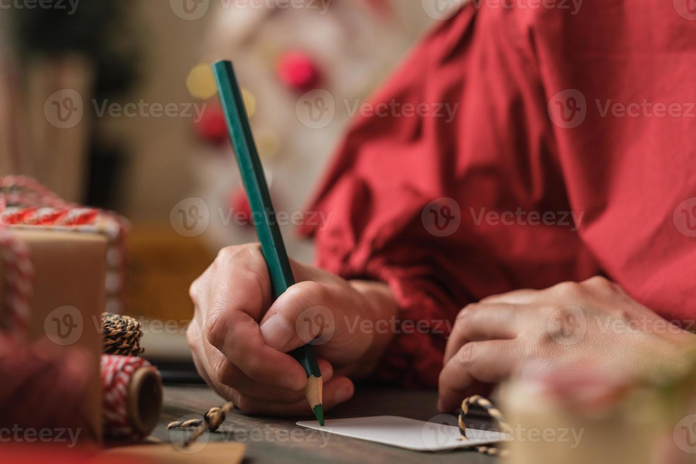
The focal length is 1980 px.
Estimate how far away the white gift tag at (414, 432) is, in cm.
79.6
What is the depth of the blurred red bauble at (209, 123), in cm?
338.7
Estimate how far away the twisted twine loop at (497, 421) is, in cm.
78.1
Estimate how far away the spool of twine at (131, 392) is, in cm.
76.9
